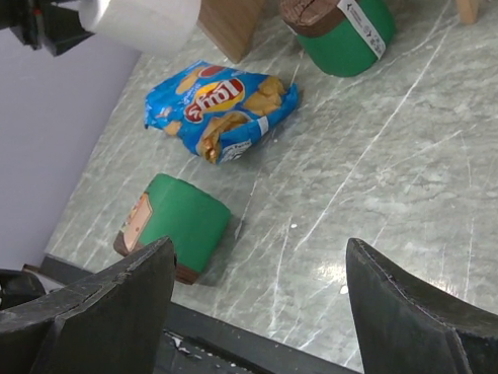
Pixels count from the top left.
Operator: If the camera panned left, would the green roll located at (340, 18)'s distance from the centre of the view grow?
Robot: yes
Operator: If this photo were mirrored top-to-bottom, would the green roll located at (340, 18) appear on the left or right of the white roll located at (145, 7)?
Robot: right
Operator: Suppose another picture is butted against this photo's right edge. Is the white roll located at (145, 7) nearer that shared border than the opposite edge?
Robot: no
